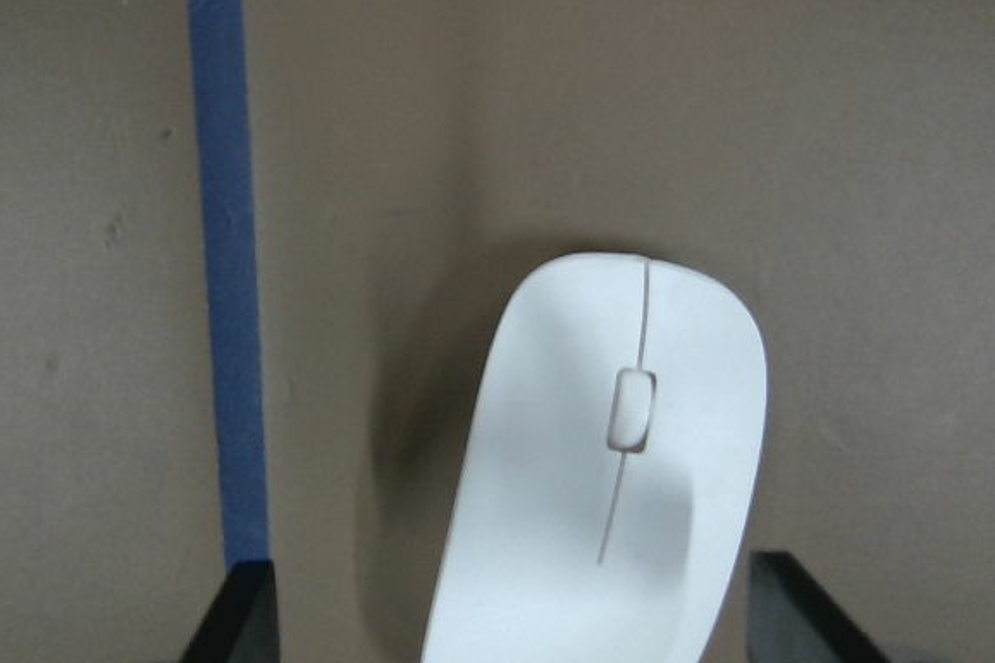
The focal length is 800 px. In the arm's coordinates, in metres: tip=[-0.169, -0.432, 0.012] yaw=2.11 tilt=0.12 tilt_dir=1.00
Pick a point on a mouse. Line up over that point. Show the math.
Mouse: pixel (606, 493)
Spot straight below the gripper: (507, 576)
Gap right in the image ≈ 0.020 m
Gap up in the image ≈ 0.018 m
Image right, in the arm's axes = (cos(yaw), sin(yaw)) = (cos(2.11), sin(2.11)) = (-0.513, 0.858)
Image up, in the arm's axes = (-sin(yaw), cos(yaw)) = (-0.858, -0.513)
Move = gap right × image right + gap up × image up = 0.020 × (-0.513, 0.858) + 0.018 × (-0.858, -0.513) = (-0.026, 0.008) m
New position = tip + move = (-0.169, -0.432) + (-0.026, 0.008) = (-0.195, -0.424) m
Length of the move = √((-0.026)² + 0.008²) = 0.027 m
Lined up before moving (within 0.02 m)? 0.027 ≥ 0.02, so no
